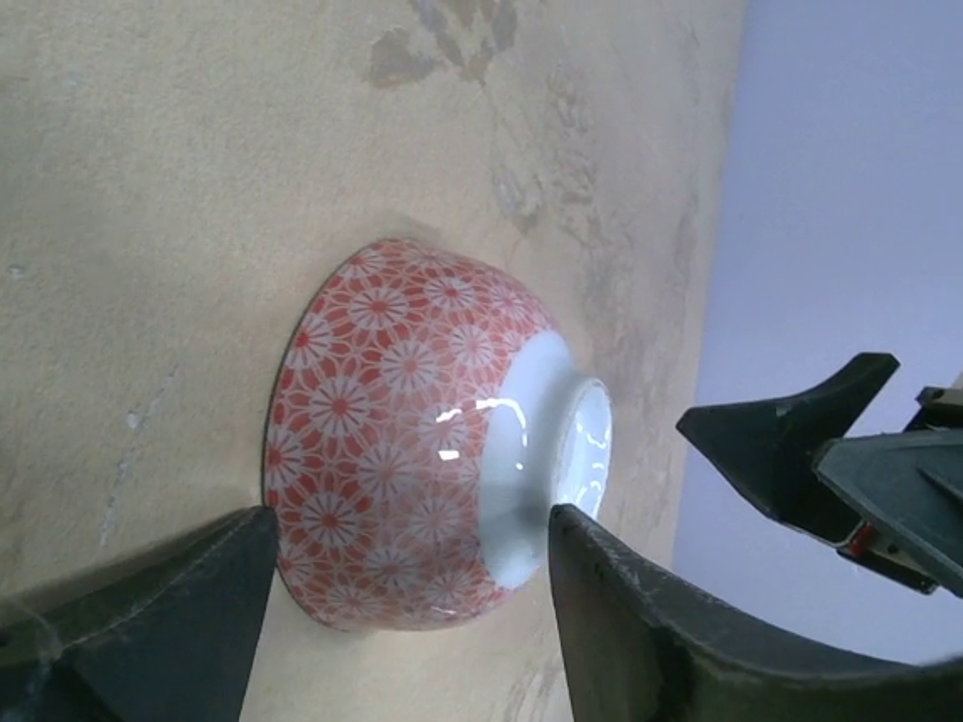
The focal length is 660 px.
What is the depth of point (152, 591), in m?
0.093
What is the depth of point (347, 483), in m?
0.146
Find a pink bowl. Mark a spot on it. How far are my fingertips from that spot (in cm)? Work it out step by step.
Where the fingertips would meet: at (408, 520), depth ≈ 14.8 cm
Pink bowl: at (386, 450), depth ≈ 14.4 cm
Forward = object depth − fingertip depth = 14.4 − 14.8 = -0.4 cm
Right of the fingertips ≈ -0.5 cm
Down from the fingertips ≈ -1.6 cm
Straight-line distance = √(forward² + right² + down²) = √((-0.4)² + (-0.5)² + (-1.6)²) = 1.7 cm
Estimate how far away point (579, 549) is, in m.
0.117
